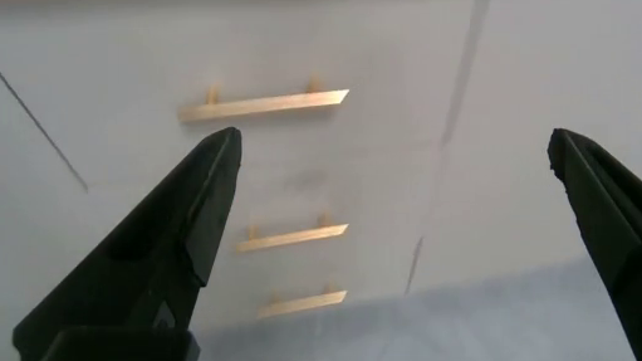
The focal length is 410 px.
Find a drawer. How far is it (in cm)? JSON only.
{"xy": [111, 61], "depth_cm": 33.8}
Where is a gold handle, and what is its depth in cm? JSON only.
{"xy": [312, 302], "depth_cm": 76.0}
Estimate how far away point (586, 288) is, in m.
0.948
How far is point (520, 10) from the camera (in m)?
0.396
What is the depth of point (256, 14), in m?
0.339
